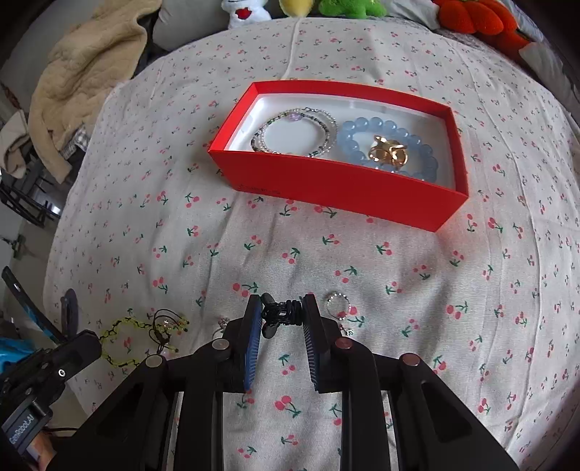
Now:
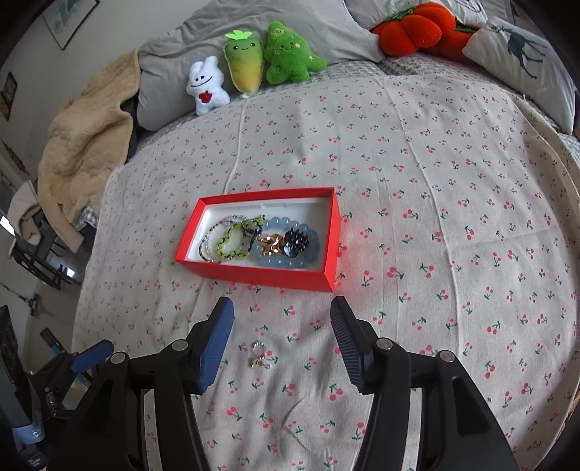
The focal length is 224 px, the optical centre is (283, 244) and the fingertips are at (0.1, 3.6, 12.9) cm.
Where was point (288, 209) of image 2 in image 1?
[386, 116]
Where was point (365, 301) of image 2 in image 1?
[474, 249]
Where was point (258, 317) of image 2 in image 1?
[338, 253]
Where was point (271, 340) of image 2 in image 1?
[358, 290]
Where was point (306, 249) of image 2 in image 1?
[425, 164]
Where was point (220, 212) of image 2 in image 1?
[282, 103]
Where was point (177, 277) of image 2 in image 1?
[195, 188]
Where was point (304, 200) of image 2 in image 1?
[408, 110]
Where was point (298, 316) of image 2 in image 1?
[397, 258]
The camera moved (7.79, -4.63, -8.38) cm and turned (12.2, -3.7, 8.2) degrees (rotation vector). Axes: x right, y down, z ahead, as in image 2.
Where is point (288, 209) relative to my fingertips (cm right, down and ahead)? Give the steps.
In image 1: (386, 116)
Lens distortion: too large to triangulate
Depth by eye ≈ 24.7 cm
Right of the camera = (x - centre x) × depth / focal length = (288 - 283) × 24.7 / 224 = 0.6 cm
Down from the camera = (y - centre y) × depth / focal length = (209 - 244) × 24.7 / 224 = -3.9 cm
Offset = (right, down, depth) - fingertips = (0.6, -3.9, 24.7) - (0.1, 3.6, 12.9) = (0.5, -7.5, 11.8) cm
Between the fingers? no
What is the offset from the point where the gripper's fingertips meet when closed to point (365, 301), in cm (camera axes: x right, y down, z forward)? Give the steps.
In image 1: (474, 249)
Lens distortion: too large to triangulate
Depth by eye ≈ 19.9 cm
Right of the camera ≈ 7.8 cm
Down from the camera ≈ 5.4 cm
Offset = (right, down, depth) - fingertips = (7.8, 5.4, 19.9) - (0.1, 3.6, 12.9) = (7.7, 1.8, 7.0) cm
Between the fingers? no
